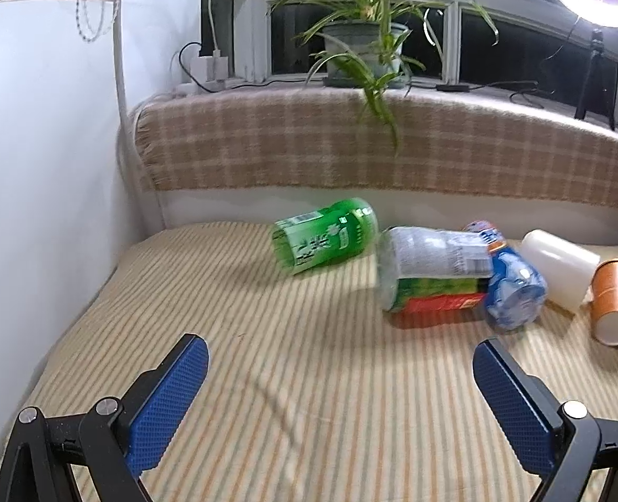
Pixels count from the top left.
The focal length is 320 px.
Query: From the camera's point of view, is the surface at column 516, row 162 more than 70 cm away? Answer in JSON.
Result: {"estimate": false}
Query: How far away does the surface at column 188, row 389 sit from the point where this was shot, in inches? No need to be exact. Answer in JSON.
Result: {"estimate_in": 4}
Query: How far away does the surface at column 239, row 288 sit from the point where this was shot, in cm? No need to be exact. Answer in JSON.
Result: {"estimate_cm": 36}
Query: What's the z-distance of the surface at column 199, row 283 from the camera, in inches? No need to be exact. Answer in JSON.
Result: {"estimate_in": 14}
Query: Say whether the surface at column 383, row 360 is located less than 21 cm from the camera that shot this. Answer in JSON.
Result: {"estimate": false}
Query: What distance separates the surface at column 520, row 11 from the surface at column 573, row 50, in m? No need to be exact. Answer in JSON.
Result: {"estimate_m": 0.31}
